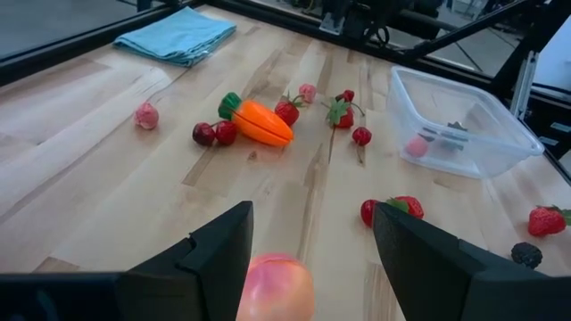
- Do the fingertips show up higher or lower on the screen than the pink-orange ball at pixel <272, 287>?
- higher
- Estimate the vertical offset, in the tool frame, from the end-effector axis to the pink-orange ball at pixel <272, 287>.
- down by 8.3 cm
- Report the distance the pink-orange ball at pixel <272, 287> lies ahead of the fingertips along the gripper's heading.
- around 5.1 cm
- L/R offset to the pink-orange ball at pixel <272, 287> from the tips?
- left by 2.0 cm
